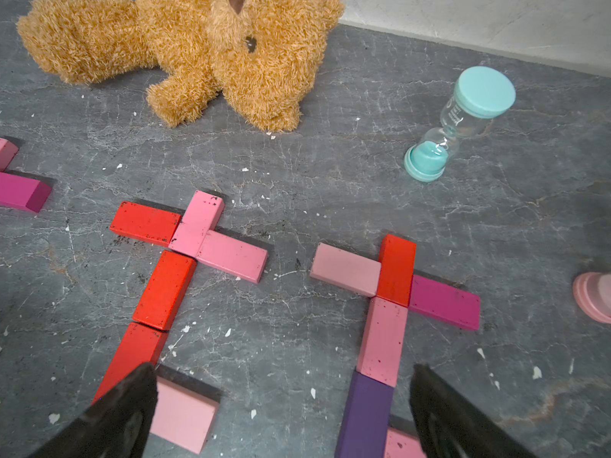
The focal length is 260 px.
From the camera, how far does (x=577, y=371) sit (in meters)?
0.24

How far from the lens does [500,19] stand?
0.38 m

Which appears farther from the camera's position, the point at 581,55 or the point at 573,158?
the point at 581,55

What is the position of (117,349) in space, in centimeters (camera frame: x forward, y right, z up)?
(19.6, -15.2, -9.0)

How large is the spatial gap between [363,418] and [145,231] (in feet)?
0.78

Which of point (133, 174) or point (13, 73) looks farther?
point (13, 73)

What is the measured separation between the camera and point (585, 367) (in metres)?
0.24

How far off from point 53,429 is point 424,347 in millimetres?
308

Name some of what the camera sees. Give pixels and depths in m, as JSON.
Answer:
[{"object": "teddy bear", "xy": [179, 52], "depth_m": 0.266}, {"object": "teal hourglass", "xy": [457, 123], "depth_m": 0.232}, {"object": "purple block", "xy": [366, 416], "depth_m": 0.199}]

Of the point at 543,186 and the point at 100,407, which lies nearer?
the point at 100,407

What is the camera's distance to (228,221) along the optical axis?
257 mm

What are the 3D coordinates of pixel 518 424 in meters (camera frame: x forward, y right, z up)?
(0.222, 0.173, -0.149)

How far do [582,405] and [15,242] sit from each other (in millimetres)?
528

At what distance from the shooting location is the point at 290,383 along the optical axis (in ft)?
0.70

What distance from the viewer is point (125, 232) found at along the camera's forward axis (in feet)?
0.75

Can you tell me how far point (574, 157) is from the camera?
32.7 cm

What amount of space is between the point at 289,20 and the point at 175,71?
139 mm

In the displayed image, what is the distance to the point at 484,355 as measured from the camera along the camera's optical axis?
23.8 cm
